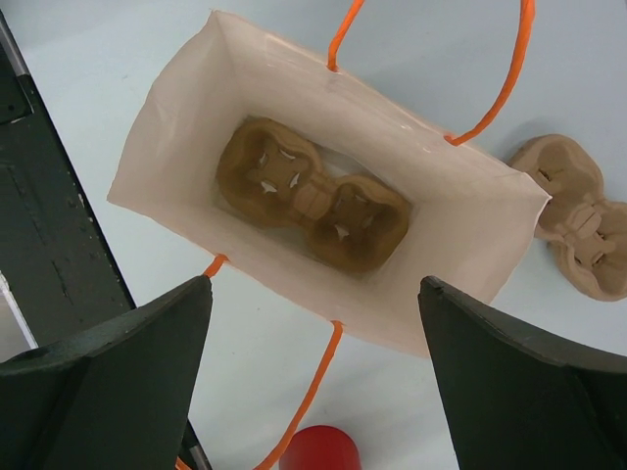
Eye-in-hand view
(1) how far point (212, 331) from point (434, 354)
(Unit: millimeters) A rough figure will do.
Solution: 390 mm
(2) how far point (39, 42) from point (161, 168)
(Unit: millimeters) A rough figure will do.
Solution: 342 mm
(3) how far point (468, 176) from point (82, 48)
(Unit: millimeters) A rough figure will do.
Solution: 439 mm
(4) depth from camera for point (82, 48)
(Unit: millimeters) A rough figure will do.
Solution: 426 mm
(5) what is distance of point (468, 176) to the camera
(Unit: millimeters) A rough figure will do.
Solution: 253 mm
